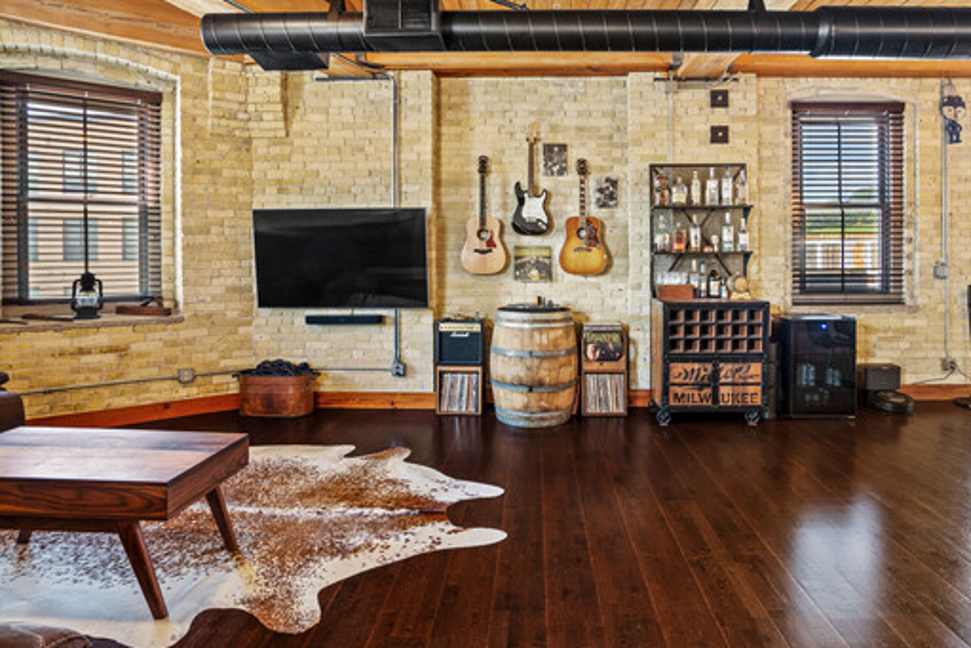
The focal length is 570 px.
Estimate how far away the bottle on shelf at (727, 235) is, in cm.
551.2
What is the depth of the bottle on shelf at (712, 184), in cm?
544.5
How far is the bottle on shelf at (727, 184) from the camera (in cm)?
543.8
